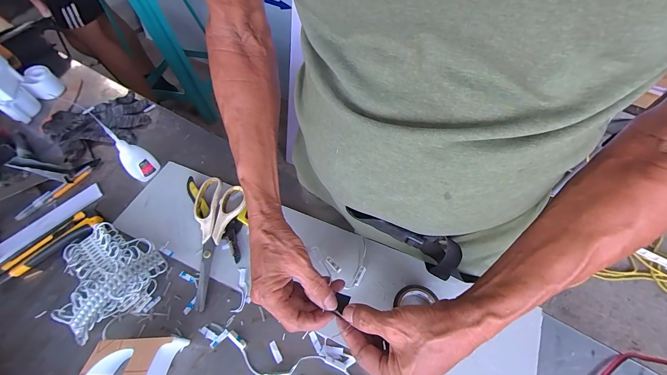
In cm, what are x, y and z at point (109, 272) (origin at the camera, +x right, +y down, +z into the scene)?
(-29.8, 11.3, 40.2)

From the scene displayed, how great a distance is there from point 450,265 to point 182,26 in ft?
5.275

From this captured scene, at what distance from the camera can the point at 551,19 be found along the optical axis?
0.149 meters

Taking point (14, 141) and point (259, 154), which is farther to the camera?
point (14, 141)

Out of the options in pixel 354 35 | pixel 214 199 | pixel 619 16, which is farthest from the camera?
pixel 214 199

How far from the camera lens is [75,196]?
1.655 feet

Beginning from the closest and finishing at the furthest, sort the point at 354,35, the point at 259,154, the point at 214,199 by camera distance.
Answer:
the point at 354,35, the point at 259,154, the point at 214,199

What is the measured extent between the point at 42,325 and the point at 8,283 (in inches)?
4.08

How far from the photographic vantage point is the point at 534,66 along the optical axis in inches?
6.89

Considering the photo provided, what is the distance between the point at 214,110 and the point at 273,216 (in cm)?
163.7

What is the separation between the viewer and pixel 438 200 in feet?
0.818

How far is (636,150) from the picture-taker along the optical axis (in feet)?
0.811

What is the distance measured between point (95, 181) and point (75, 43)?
1016mm

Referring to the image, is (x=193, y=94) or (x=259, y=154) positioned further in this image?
(x=193, y=94)

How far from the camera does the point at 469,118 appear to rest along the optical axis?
222 mm

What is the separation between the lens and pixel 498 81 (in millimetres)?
210

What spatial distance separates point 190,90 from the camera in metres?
1.518

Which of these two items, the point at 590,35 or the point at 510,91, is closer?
the point at 590,35

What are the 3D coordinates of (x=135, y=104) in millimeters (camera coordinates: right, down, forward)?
(-412, -173, 629)

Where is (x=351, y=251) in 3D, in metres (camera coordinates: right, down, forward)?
(0.025, 0.091, 0.426)

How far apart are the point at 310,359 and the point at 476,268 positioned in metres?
0.232

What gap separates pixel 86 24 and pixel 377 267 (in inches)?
60.70

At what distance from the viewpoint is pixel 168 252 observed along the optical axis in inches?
17.58
